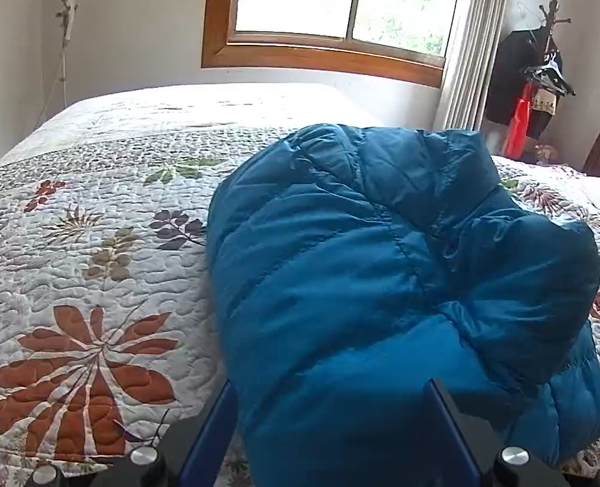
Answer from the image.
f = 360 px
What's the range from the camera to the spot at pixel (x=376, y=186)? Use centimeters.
About 22.1 centimeters

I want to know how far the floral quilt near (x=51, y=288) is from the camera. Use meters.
About 0.297 meters

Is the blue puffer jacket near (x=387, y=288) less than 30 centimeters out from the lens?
Yes

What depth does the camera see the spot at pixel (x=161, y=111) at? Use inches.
About 34.2 inches

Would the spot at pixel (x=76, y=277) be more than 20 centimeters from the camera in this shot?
Yes

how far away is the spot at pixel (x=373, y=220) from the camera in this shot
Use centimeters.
About 20.3 centimeters

